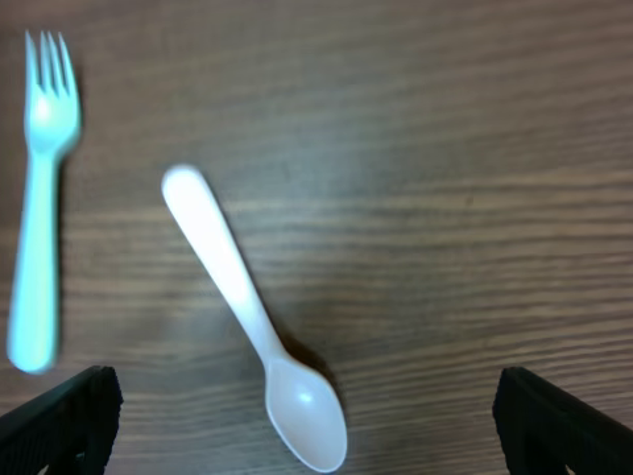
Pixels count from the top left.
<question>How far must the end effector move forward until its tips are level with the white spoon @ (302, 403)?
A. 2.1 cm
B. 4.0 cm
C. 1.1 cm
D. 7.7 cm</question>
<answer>D</answer>
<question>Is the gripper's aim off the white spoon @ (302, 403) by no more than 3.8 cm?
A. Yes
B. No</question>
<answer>B</answer>
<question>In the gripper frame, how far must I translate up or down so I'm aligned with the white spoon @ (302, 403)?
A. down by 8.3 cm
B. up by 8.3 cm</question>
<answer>A</answer>
